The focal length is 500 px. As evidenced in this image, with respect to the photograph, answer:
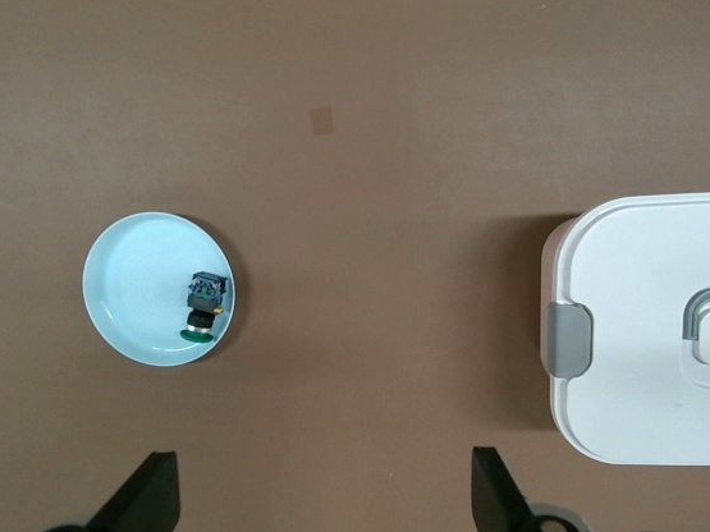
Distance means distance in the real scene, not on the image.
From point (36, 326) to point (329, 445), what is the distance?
398mm

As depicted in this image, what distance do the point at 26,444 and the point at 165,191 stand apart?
39.1 cm

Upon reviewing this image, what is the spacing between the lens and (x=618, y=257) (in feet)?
1.337

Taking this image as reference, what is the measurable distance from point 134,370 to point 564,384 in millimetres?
499

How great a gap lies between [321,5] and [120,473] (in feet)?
2.055

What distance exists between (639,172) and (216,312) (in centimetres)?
49.8

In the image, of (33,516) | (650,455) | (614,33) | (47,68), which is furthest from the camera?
(33,516)

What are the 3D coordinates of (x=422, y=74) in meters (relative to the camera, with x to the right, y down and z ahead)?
(0.075, -0.209, 0.543)

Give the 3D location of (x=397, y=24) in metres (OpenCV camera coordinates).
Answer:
(0.046, -0.262, 0.537)

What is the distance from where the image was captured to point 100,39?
0.564m

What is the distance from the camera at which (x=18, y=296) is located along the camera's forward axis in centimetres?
61.8

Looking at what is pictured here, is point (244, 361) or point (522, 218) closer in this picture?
point (522, 218)

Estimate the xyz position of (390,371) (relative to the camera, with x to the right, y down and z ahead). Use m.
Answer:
(0.043, 0.127, 0.595)

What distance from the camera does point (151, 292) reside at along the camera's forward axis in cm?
60.2

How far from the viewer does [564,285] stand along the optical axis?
41.8 centimetres

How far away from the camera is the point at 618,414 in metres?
0.426

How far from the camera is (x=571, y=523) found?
0.102 meters

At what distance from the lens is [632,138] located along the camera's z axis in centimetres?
53.5

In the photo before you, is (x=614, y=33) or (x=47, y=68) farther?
(x=47, y=68)

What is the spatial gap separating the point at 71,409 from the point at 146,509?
2.002 ft

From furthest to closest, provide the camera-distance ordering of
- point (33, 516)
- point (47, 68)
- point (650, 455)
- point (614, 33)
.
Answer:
point (33, 516), point (47, 68), point (614, 33), point (650, 455)

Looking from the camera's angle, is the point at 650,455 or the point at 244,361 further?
the point at 244,361

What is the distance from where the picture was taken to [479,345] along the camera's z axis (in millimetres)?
582
